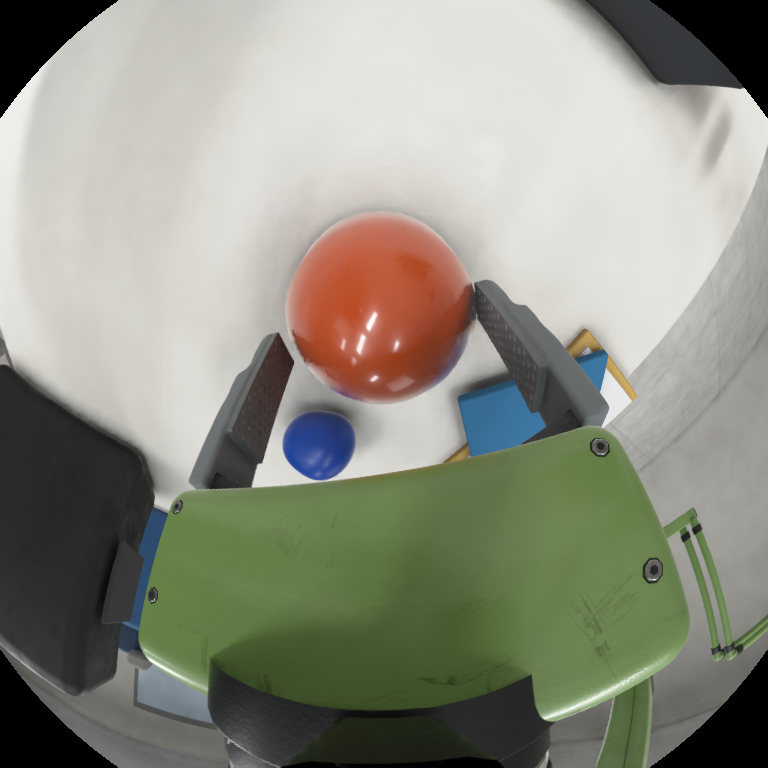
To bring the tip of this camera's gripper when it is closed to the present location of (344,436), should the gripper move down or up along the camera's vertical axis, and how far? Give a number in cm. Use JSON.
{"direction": "down", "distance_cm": 7.1}

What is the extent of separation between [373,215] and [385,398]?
0.294ft

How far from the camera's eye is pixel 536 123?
0.095 m

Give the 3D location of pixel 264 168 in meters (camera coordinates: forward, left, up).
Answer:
(0.114, 0.066, 0.120)

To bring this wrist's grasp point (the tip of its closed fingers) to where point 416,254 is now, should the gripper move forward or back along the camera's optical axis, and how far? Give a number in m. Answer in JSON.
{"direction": "back", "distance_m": 0.042}

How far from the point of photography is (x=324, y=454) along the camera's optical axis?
0.199 metres

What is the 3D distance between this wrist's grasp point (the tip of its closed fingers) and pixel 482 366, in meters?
0.109

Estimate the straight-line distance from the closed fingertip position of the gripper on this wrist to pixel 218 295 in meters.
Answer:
0.115

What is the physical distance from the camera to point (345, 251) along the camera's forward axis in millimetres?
102

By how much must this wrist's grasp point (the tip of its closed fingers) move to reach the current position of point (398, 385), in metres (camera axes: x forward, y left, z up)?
(-0.035, -0.009, -0.032)

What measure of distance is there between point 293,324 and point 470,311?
8.0 centimetres

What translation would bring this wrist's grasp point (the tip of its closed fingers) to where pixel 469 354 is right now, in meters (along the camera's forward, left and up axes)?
(0.062, -0.068, -0.009)

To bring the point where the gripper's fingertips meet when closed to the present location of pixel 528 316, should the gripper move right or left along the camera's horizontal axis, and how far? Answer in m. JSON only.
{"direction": "right", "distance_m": 0.058}

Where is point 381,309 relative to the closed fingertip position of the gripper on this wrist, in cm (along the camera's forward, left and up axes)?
(-4.7, -0.3, -0.5)

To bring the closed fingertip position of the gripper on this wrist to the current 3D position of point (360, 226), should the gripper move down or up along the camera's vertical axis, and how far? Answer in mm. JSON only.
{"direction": "up", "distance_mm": 35}

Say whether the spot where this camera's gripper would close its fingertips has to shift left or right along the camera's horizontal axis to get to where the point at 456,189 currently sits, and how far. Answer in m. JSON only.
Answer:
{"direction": "right", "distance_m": 0.044}

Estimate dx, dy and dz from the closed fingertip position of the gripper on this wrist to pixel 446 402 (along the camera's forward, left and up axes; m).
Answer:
(0.094, -0.057, -0.047)

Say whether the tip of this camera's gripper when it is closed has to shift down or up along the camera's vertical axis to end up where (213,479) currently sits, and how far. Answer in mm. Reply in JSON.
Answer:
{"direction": "down", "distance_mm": 63}

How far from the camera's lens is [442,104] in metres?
0.094

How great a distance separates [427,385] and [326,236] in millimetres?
83
